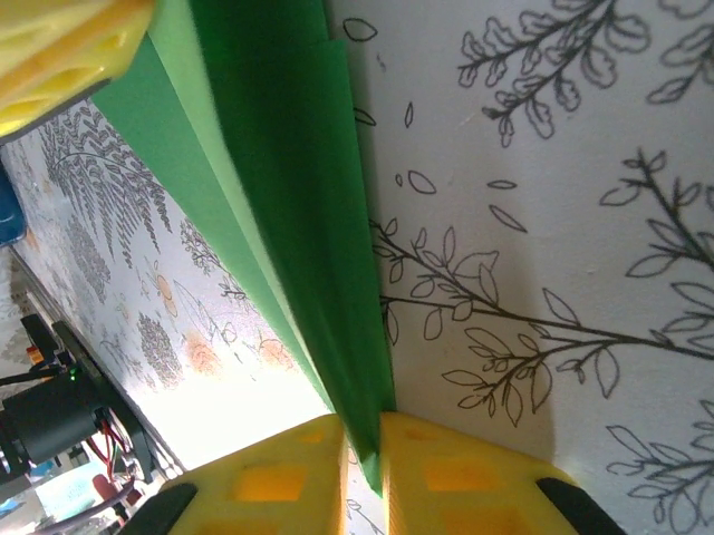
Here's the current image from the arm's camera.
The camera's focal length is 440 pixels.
Can you tell me how I should move the hand, sideways, vertically and forward or back, to get to the paper located at 291,190 (cm)? Round it. Write numbers in words.
Answer: one centimetre to the left; five centimetres up; zero centimetres back
